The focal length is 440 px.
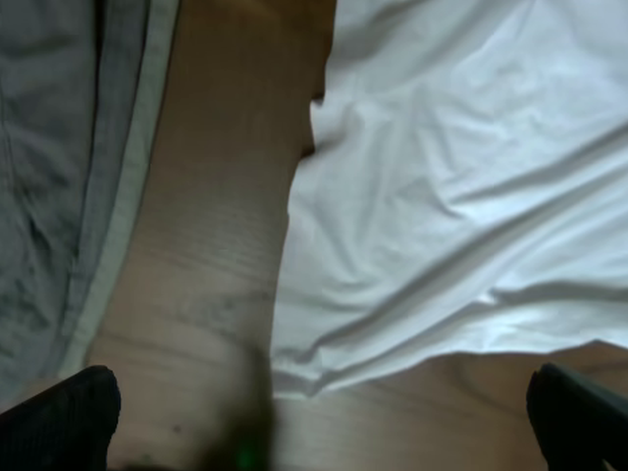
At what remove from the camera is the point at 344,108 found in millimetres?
296

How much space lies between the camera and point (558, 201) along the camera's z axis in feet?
1.03

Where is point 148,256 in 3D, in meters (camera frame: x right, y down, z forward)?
(-0.122, 0.016, 0.323)

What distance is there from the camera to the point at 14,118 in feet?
0.89

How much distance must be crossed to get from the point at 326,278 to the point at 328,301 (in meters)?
0.02

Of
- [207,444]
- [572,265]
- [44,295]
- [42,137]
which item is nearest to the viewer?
[42,137]

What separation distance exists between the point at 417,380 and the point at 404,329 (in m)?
0.06

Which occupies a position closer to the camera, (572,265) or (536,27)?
(536,27)

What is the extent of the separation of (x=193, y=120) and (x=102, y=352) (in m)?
0.20

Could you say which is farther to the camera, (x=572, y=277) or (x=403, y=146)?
(x=572, y=277)

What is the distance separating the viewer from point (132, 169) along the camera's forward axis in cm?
29.9

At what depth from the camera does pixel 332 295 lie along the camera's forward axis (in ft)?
1.09

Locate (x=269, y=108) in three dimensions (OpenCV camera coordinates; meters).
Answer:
(-0.030, -0.086, 0.295)

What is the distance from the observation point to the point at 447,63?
0.946ft

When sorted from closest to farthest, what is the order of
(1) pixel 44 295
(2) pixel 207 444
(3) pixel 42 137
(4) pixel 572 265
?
1. (3) pixel 42 137
2. (1) pixel 44 295
3. (4) pixel 572 265
4. (2) pixel 207 444

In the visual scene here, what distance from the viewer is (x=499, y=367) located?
355 mm

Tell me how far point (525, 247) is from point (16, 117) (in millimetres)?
356

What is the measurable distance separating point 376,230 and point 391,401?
0.496 feet

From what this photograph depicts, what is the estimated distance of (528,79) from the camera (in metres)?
0.29

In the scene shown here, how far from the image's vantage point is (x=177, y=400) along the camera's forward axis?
358 mm

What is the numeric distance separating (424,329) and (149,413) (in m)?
0.23

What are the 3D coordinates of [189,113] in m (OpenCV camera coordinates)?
(-0.084, -0.082, 0.296)

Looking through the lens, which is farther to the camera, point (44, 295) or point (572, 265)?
point (572, 265)
